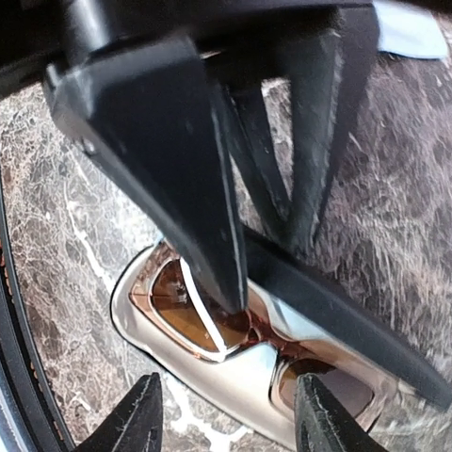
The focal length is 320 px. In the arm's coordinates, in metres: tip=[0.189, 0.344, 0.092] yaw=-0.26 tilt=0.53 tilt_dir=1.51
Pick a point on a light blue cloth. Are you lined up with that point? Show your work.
Light blue cloth: at (411, 33)
Going straight down, the gripper lands at: (246, 330)
Gap right in the picture ≈ 0.115 m
Gap up in the picture ≈ 0.183 m
Picture right, in the arm's axes = (cos(yaw), sin(yaw)) = (cos(-0.26), sin(-0.26)) = (0.966, -0.257)
Picture up, in the arm's axes = (-sin(yaw), cos(yaw)) = (0.257, 0.966)
Move = gap right × picture right + gap up × picture up = 0.115 × (0.966, -0.257) + 0.183 × (0.257, 0.966) = (0.158, 0.147) m
New position = tip + move = (0.189, 0.344) + (0.158, 0.147) = (0.347, 0.491) m
Length of the move = √(0.158² + 0.147²) = 0.216 m
Lined up (within 0.02 m)? 0.216 ≥ 0.02, so no
